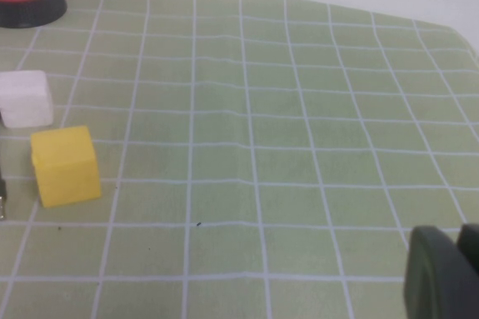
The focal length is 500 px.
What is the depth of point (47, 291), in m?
0.281
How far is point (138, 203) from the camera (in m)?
0.337
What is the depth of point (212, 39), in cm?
51.3
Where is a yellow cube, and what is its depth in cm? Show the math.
Pixel: (62, 155)
Opposite edges: (58, 129), (72, 202)
Size in the image = sqrt((72 - 58)**2 + (202 - 129)**2) = 74 px
Physical size ~ 4.8 cm
Distance from the camera = focal length * physical size / size in the image = 500 * 4.8 / 74 = 32.4 cm
